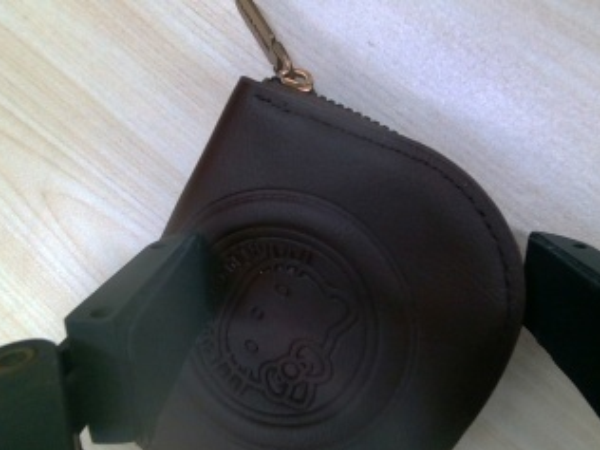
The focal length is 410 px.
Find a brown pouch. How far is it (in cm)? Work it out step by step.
Location: (350, 354)
Edge pixels: (214, 266), (523, 291)
Apparent span = sqrt((523 - 214)^2 + (291 - 266)^2) = 310 px
Real span ≈ 6.8 cm
Distance from the camera = focal length * real span / apparent span = 410 * 6.8 / 310 = 9.0 cm
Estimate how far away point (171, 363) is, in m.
0.074
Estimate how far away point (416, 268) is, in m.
0.087
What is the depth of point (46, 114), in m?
0.134
